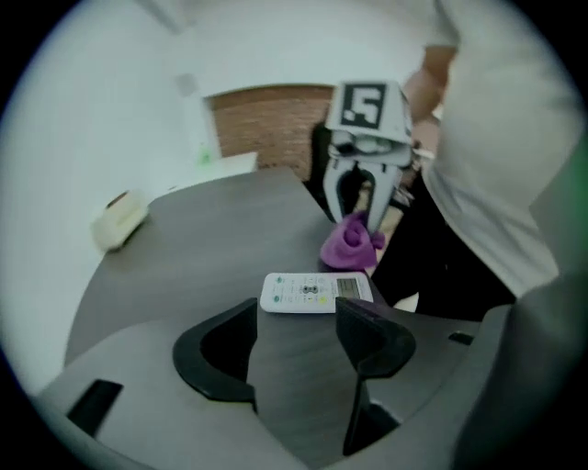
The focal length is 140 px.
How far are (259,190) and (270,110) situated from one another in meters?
1.366

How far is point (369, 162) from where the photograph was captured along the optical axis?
5.98 inches

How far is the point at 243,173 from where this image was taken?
0.635 metres

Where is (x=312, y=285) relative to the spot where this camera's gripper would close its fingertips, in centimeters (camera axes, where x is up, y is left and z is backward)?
(-1.3, -1.2, -5.4)

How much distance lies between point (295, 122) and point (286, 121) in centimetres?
10.4

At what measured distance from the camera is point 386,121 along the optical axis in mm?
109

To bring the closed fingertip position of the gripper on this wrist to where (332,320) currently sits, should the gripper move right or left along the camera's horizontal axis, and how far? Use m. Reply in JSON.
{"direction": "right", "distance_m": 0.034}

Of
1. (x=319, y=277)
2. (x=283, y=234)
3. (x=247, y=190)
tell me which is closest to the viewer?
(x=319, y=277)

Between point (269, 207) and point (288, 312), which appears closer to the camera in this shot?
point (288, 312)

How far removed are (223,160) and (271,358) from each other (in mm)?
1386

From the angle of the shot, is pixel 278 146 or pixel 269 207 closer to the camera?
pixel 269 207

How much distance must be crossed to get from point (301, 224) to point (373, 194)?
0.159 meters

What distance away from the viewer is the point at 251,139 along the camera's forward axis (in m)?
1.310

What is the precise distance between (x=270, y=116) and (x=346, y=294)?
172.3cm

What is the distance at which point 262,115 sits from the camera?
1182mm

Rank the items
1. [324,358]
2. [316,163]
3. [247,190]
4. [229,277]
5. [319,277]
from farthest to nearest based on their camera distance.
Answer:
[316,163]
[247,190]
[229,277]
[319,277]
[324,358]

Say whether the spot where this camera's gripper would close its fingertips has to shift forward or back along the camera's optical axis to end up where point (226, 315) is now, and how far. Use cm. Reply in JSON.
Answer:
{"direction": "back", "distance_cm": 4.5}

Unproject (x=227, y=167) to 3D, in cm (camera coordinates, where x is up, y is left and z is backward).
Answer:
(42.9, 45.7, -80.8)

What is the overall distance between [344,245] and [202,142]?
1568mm

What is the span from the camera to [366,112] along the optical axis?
0.118 metres

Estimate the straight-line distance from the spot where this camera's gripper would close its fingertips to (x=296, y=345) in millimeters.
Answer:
77

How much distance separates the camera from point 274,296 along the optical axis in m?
0.156

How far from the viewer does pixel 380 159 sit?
0.141 m

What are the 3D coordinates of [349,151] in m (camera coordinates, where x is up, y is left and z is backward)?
(0.102, -0.066, -0.152)

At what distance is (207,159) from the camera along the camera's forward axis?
3.721ft

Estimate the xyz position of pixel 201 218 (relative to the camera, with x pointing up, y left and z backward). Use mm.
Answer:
(38, 269, -346)

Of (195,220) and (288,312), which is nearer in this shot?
(288,312)
